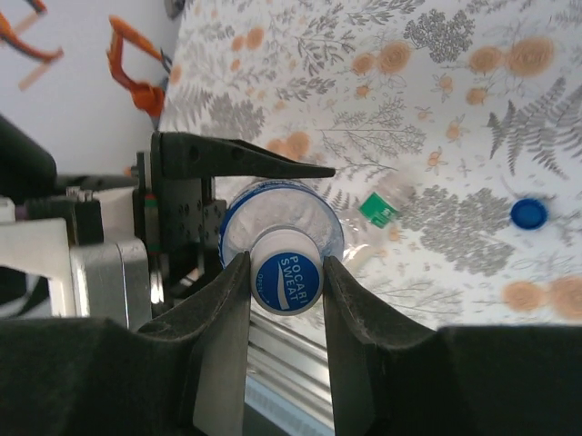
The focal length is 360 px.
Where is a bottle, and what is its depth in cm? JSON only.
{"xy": [269, 209], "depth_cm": 18.0}
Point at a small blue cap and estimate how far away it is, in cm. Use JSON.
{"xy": [528, 213], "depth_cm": 34.3}
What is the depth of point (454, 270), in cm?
38.1
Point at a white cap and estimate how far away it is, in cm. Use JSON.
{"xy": [285, 259], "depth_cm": 13.3}
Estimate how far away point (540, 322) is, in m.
0.332
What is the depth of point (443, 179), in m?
0.396
